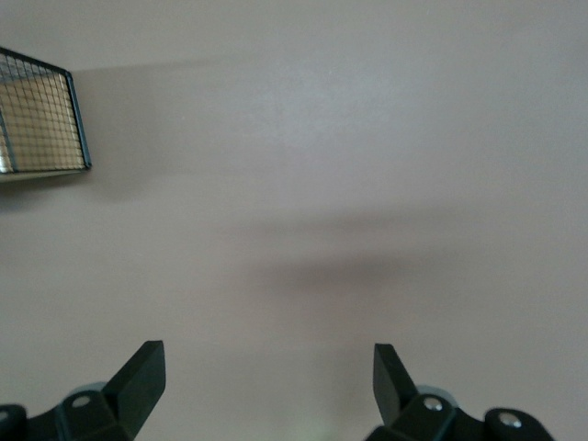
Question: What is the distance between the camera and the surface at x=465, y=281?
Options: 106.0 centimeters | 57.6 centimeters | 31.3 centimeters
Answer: 57.6 centimeters

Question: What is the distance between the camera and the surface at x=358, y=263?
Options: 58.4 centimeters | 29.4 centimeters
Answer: 58.4 centimeters

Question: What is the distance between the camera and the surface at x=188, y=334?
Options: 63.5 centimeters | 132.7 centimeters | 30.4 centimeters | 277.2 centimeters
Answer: 63.5 centimeters

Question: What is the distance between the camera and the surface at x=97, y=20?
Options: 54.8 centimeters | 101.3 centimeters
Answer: 54.8 centimeters

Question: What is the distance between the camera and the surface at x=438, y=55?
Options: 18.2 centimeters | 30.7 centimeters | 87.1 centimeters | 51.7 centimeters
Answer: 51.7 centimeters

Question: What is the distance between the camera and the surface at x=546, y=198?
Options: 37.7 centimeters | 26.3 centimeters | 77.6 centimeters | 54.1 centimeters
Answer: 54.1 centimeters

